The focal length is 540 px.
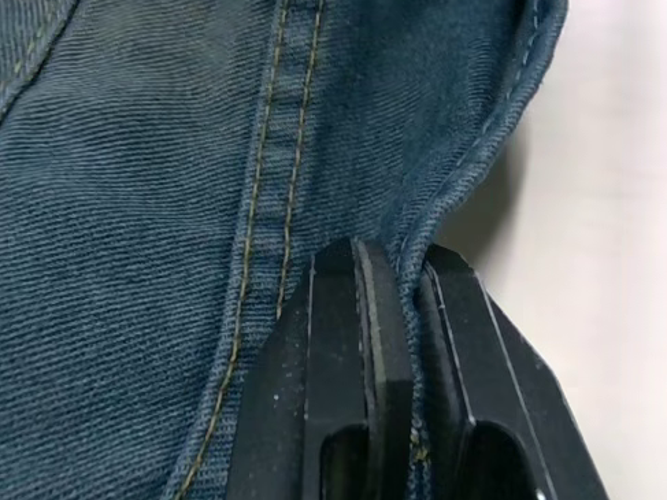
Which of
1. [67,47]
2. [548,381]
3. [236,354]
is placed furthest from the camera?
[67,47]

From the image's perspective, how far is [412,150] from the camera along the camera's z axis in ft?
0.340

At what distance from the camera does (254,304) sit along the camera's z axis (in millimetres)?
90

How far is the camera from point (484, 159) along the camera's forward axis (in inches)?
3.32

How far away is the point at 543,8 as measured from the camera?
9.7 cm

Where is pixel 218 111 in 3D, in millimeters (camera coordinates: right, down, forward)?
(-24, -28, 111)

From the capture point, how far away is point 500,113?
89 mm

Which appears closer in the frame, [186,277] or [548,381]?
[548,381]

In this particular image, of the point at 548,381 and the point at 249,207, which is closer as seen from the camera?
the point at 548,381

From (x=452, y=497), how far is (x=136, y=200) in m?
0.073

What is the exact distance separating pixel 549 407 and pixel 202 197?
0.070 metres

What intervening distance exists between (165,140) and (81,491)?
0.062 metres

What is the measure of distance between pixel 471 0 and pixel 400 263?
0.066 metres

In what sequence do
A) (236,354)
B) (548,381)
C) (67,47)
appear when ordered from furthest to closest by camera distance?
1. (67,47)
2. (236,354)
3. (548,381)

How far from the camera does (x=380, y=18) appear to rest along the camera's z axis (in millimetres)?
119

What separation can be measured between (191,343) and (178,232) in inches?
0.83

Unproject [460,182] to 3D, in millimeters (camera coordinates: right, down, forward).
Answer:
(20, -10, 83)

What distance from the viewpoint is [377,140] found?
0.109m

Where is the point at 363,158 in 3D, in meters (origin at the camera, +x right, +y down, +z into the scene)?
(0.006, -0.018, 0.107)

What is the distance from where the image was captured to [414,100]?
4.34 inches

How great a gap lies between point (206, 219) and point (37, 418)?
0.041m

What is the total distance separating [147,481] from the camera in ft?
0.260

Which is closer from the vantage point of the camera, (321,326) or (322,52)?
(321,326)
